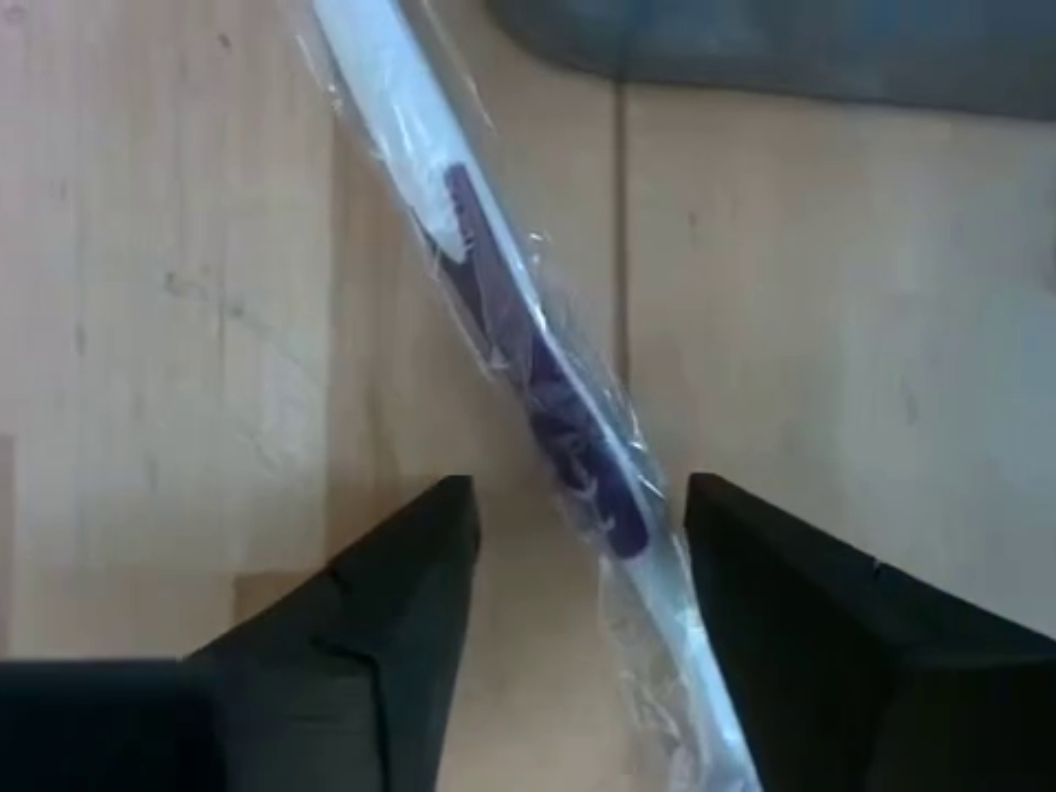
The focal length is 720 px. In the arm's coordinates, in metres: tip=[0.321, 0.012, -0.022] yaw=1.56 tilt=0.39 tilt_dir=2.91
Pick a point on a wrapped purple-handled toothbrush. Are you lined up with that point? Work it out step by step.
Wrapped purple-handled toothbrush: at (540, 419)
Going straight down, the gripper lands at: (595, 513)
Gap right in the picture ≈ -0.010 m
Gap up in the picture ≈ 0.014 m
Picture right, in the arm's axes = (cos(yaw), sin(yaw)) = (cos(1.56), sin(1.56)) = (0.011, 1.000)
Picture up, in the arm's axes = (-sin(yaw), cos(yaw)) = (-1.000, 0.011)
Move = gap right × picture right + gap up × picture up = -0.010 × (0.011, 1.000) + 0.014 × (-1.000, 0.011) = (-0.014, -0.010) m
Goal = tip + move = (0.321, 0.012) + (-0.014, -0.010) = (0.307, 0.002) m
Length of the move = √((-0.014)² + (-0.010)²) = 0.017 m
Lined up (within 0.02 m)? 0.017 < 0.02, so yes
